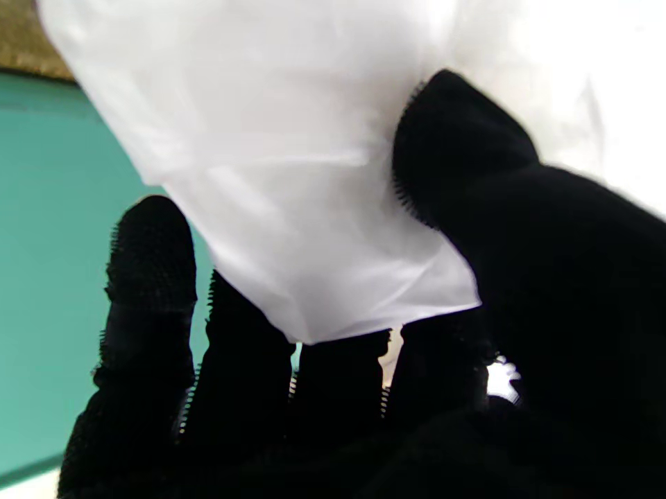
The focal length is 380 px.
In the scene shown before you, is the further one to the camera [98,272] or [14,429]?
[98,272]

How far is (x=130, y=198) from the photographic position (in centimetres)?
16.0

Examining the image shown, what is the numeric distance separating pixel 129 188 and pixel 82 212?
2.1 cm

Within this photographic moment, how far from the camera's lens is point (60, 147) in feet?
0.469

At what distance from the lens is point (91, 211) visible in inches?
5.83

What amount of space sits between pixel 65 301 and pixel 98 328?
0.053ft

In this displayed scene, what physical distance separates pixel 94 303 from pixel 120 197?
45 mm

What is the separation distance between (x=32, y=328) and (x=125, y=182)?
0.066 metres

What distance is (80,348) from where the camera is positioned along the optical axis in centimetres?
13.9

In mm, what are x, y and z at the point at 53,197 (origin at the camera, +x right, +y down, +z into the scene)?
(-107, -20, 139)

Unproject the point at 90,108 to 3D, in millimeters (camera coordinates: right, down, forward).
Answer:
(-101, -59, 152)

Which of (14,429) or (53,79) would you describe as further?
(53,79)

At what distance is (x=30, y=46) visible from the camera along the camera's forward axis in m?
0.127

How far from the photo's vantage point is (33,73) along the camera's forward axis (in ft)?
0.461

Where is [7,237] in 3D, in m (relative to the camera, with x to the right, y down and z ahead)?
(-0.115, -0.004, 0.129)

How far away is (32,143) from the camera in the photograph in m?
0.137

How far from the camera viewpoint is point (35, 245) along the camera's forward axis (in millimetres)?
134

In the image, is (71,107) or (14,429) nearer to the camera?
(14,429)

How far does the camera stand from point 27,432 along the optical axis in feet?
0.409

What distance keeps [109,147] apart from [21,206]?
41mm

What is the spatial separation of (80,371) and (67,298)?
28 millimetres
